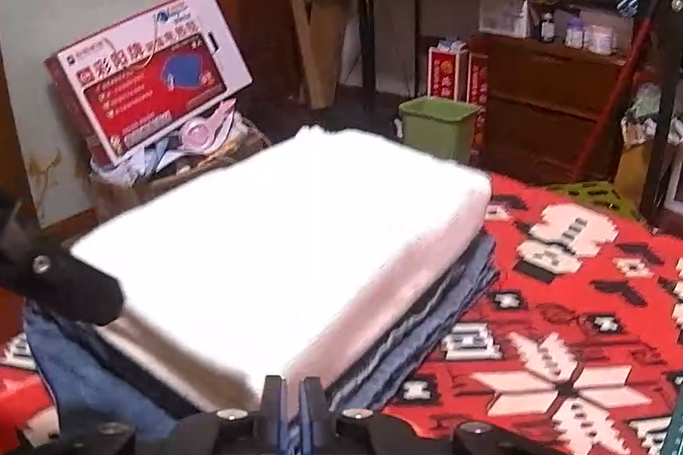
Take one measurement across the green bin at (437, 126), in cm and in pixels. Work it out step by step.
True size ≈ 24.1 cm
Edge pixels: (401, 119), (472, 134)
Size in pixels = √((472 − 401)² + (134 − 119)²) = 73 px
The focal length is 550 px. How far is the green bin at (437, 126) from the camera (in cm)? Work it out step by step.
Depth = focal length × true size ÷ size in pixels = 550 × 24.1 ÷ 73 = 181.6 cm
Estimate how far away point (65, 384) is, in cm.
24.8
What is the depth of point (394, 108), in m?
2.328
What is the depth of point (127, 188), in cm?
129.1
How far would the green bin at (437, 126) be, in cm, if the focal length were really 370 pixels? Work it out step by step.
Depth = focal length × true size ÷ size in pixels = 370 × 24.1 ÷ 73 = 122.2 cm
